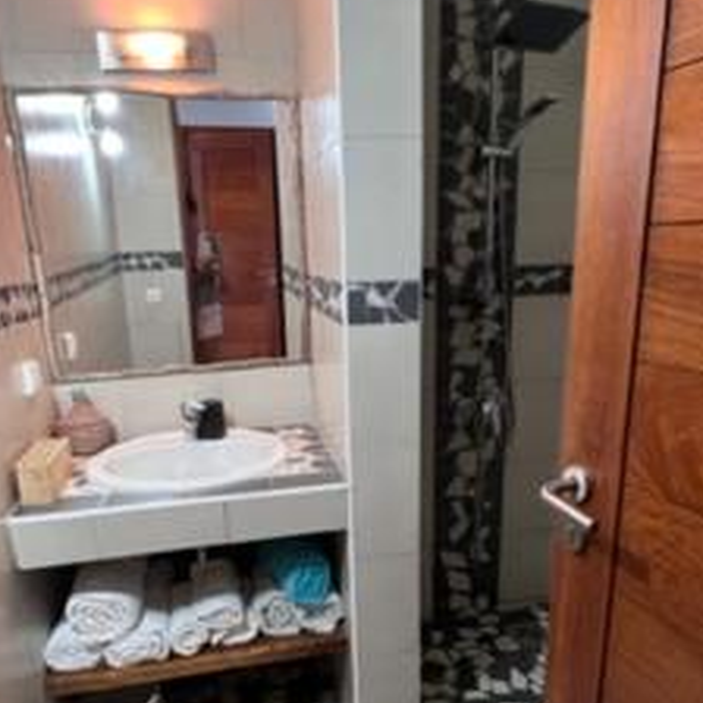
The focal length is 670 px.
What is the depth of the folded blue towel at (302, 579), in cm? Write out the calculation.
Opposite edges: (260, 564), (333, 564)
Physical size: about 19.3 cm
Apparent size = 333 - 260 = 73 px
Depth = focal length * physical size / apparent size = 670 * 19.3 / 73 = 177.1 cm
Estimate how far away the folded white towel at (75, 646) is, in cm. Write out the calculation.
Opposite edges: (43, 650), (101, 650)
Physical size: about 14.0 cm
Apparent size = 101 - 43 = 58 px
Depth = focal length * physical size / apparent size = 670 * 14.0 / 58 = 161.7 cm
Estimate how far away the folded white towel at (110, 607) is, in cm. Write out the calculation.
Opposite edges: (103, 563), (103, 645)
Physical size: about 19.9 cm
Apparent size = 645 - 563 = 82 px
Depth = focal length * physical size / apparent size = 670 * 19.9 / 82 = 162.6 cm
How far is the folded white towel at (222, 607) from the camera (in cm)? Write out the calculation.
Opposite edges: (208, 556), (226, 645)
Physical size: about 23.0 cm
Apparent size = sqrt((226 - 208)^2 + (645 - 556)^2) = 91 px
Depth = focal length * physical size / apparent size = 670 * 23.0 / 91 = 169.3 cm
